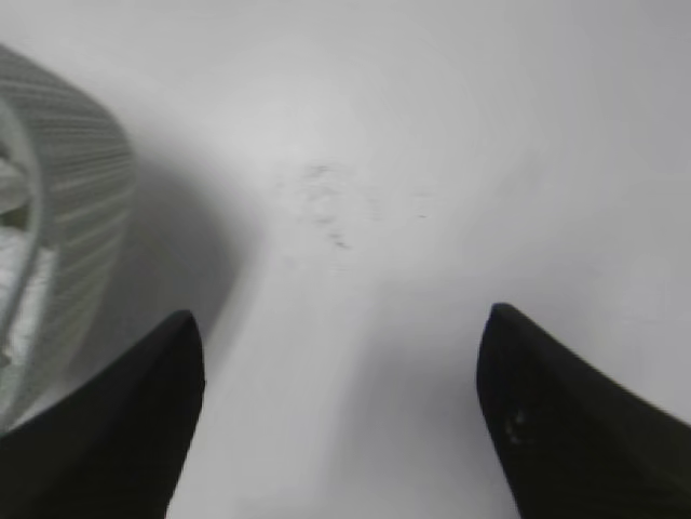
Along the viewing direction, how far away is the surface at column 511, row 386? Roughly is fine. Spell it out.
Ten centimetres
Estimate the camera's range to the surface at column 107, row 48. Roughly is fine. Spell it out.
Thirty centimetres
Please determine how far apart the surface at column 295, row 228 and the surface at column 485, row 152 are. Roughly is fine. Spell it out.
Eleven centimetres
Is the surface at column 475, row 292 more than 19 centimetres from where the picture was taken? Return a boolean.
True
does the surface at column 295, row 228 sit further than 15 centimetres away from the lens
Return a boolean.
True
